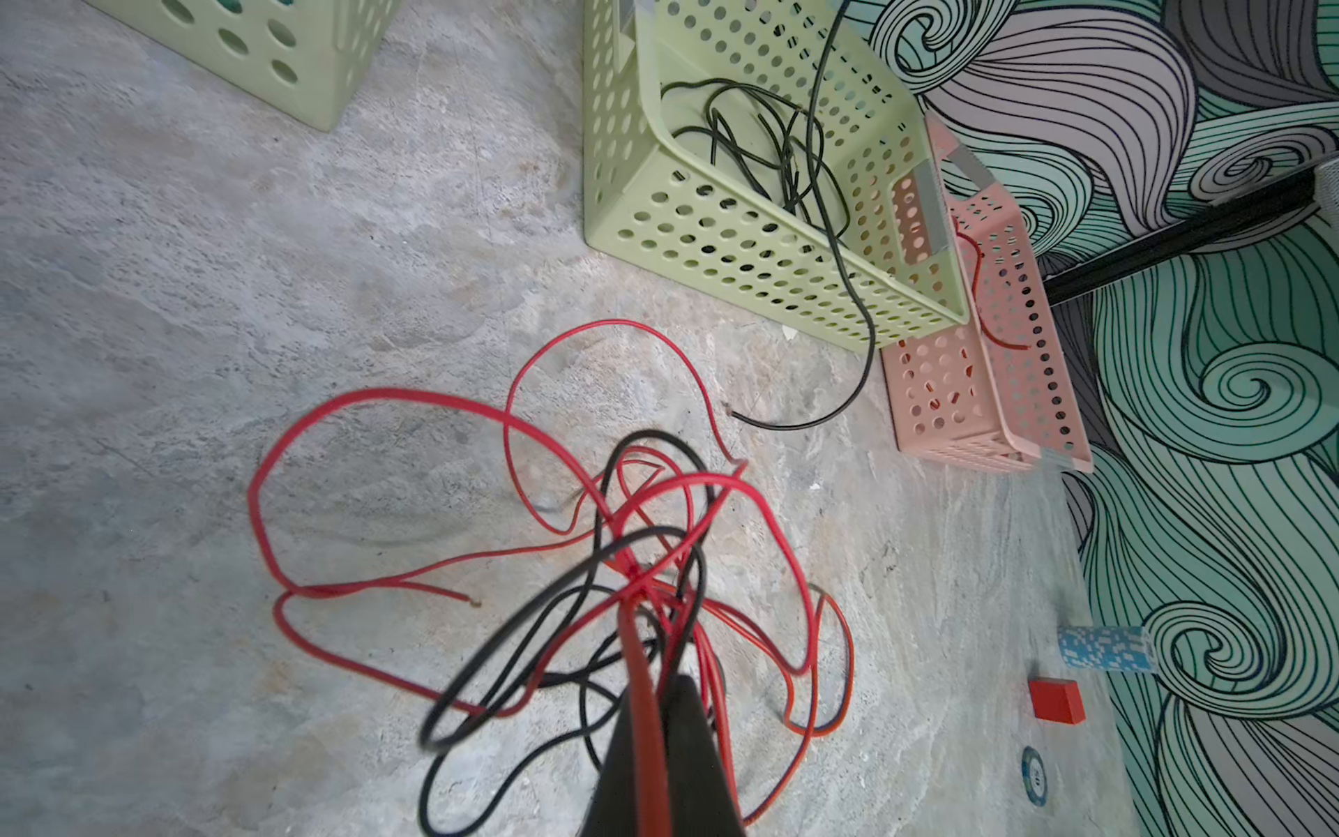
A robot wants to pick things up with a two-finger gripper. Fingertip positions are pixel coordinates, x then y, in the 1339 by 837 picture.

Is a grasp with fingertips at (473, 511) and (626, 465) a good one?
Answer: No

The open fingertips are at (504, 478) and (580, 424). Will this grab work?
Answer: Yes

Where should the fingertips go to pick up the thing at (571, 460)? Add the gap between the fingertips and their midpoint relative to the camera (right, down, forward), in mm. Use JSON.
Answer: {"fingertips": [[514, 471], [569, 429]], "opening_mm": 32, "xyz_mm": [-51, 9, 204]}

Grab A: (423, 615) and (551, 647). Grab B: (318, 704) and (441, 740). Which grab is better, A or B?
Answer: A

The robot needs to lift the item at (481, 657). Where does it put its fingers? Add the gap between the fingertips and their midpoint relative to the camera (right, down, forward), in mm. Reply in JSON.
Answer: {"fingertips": [[407, 794], [510, 591]], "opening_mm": 67, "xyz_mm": [-73, 89, 174]}

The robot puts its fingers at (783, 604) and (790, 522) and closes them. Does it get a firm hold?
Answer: No

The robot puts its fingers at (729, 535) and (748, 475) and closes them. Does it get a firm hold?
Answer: Yes

